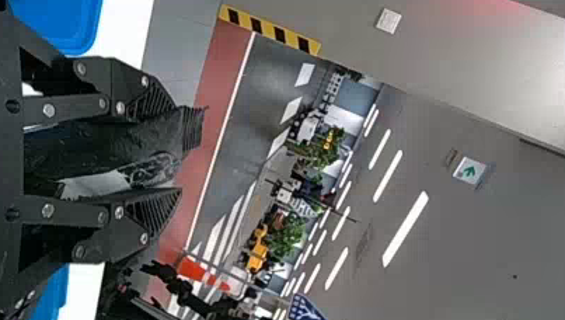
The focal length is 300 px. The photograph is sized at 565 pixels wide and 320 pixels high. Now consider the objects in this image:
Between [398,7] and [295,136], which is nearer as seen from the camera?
[398,7]

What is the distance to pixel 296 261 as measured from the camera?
35.047 feet

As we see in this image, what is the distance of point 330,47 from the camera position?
209.3 centimetres

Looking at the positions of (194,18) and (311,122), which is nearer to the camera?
(194,18)

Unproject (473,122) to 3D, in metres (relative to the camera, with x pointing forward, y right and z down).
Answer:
(3.750, 2.347, -0.460)

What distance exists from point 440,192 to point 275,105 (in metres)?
3.187

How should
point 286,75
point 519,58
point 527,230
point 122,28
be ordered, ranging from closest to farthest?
1. point 122,28
2. point 519,58
3. point 527,230
4. point 286,75

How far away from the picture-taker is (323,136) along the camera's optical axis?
33.346ft

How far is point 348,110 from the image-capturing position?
1350.5 cm

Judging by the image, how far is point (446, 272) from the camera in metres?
2.926

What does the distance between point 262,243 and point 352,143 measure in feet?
21.793

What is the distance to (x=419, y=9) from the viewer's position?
6.283ft

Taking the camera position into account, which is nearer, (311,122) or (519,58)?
(519,58)

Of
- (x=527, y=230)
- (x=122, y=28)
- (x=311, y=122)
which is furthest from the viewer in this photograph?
(x=311, y=122)

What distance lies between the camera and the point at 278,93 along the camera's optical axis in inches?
217.10

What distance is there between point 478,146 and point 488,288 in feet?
5.459

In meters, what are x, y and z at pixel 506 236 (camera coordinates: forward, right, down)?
(2.341, 1.726, 0.589)

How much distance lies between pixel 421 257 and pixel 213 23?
10.879 ft

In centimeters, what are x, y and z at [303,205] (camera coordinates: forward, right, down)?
(1087.0, 74.1, 162.8)

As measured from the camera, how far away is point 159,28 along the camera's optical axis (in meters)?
1.736

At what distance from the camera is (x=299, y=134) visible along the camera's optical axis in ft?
29.988

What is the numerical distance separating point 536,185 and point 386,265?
2.637 meters

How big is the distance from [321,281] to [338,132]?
5004 millimetres
